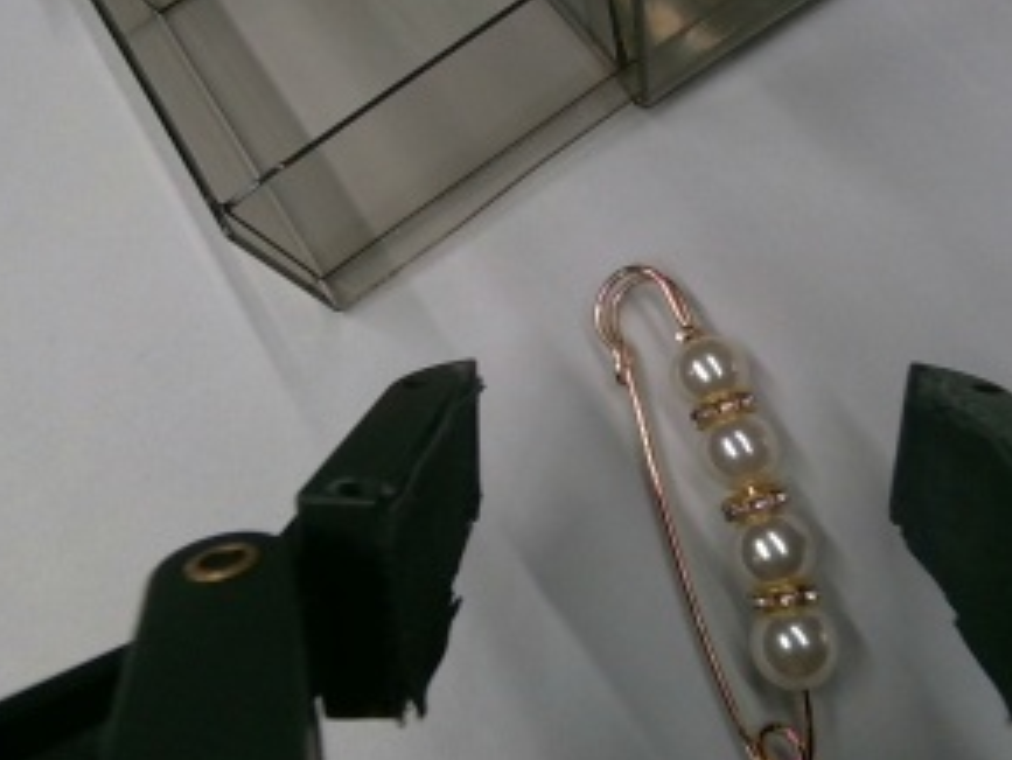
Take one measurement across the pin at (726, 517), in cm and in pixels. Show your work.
Physical size ≈ 1.9 cm
Opposite edges: (666, 537), (789, 497)
Apparent size = √((789 − 666)² + (537 − 497)²) = 129 px
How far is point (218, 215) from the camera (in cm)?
10.1
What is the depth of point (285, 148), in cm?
13.9
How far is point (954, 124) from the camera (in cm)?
12.8
